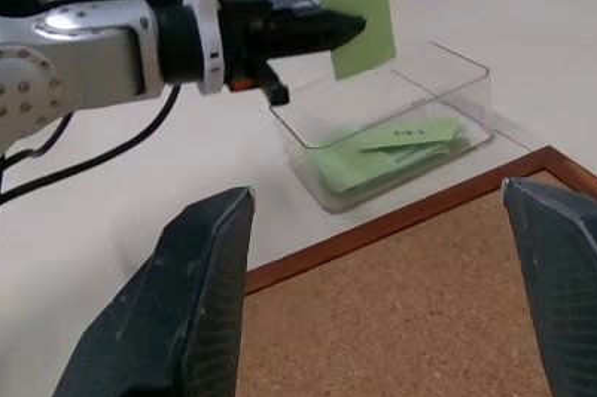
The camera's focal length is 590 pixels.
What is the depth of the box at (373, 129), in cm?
43.8
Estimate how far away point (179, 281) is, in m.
0.07
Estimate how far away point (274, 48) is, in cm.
36.3
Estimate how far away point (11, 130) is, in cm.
30.2
